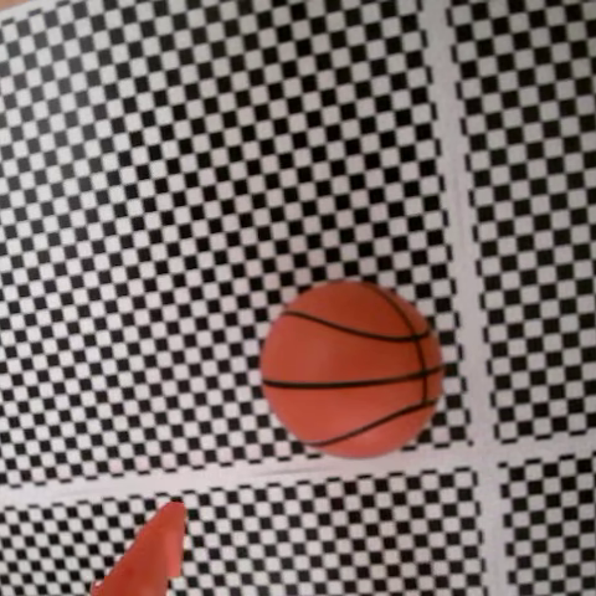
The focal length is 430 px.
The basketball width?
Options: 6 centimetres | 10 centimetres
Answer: 6 centimetres
